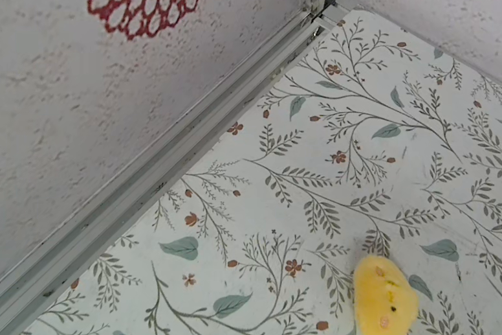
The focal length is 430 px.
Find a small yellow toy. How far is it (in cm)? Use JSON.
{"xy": [387, 302], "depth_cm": 32.2}
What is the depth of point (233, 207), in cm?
39.0
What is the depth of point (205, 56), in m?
0.479
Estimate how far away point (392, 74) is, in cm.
48.6
